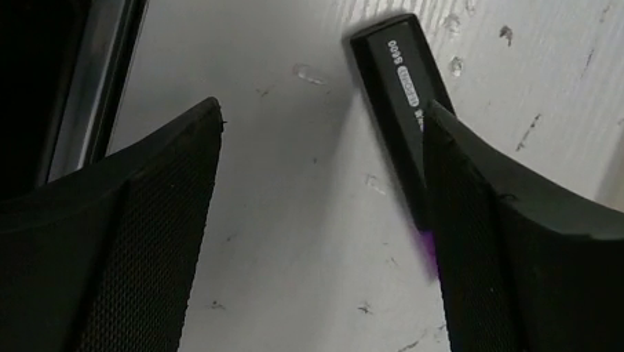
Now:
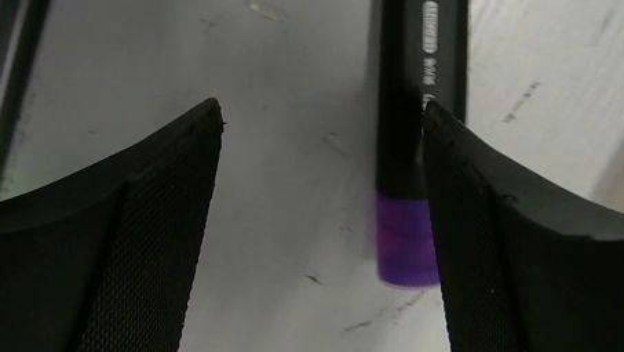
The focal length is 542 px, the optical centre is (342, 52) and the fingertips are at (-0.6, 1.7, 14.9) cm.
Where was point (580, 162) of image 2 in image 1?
[581, 177]
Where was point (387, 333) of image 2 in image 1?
out of view
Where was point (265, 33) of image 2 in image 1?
[311, 96]
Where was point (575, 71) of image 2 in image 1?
[569, 101]
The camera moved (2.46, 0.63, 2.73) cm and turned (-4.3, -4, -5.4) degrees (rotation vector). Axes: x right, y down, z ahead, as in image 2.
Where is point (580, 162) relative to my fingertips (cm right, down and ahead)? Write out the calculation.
Match in image 1: (581, 177)
Lens distortion: small
Without the rotation = (581, 177) rotated by (4.3, 4, 5.4) degrees = (612, 162)
Disparity in x = 612 − 580 = 32 px
Pixels from centre = 612 − 342 = 270 px
Depth = (focal length × move right − pixels from centre × move ahead) ÷ disparity = (542 × 2.46 − 270 × 2.73) ÷ 32 = (1333.32 − 737.1) ÷ 32 = 596.22 ÷ 32 = 18.6 cm
Right of the camera = (x − centre x) × depth ÷ focal length = (580 − 342) × 18.6 ÷ 542 = 8.2 cm
Down from the camera = (y − centre y) × depth ÷ focal length = (162 − 52) × 18.6 ÷ 542 = 3.8 cm
From the fingertips = (right, down, depth) − fingertips = (8.2, 3.8, 18.6) − (-0.6, 1.7, 14.9) = (8.8, 2.1, 3.7) cm
Is that point where the fingertips would close? no
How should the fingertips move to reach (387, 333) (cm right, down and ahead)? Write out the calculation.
Match in image 1: out of view, so can't triangulate
Estimated depth ≈ 19.4 cm
Right of the camera = (x − centre x) × depth ÷ focal length = (387 − 342) × 19.4 ÷ 542 = 1.6 cm
Down from the camera = (y − centre y) × depth ÷ focal length = (333 − 52) × 19.4 ÷ 542 = 10.1 cm
From the fingertips = (right, down, depth) − fingertips = (1.6, 10.1, 19.4) − (-0.6, 1.7, 14.9) = (2.2, 8.4, 4.5) cm
Is that point where the fingertips would close? no
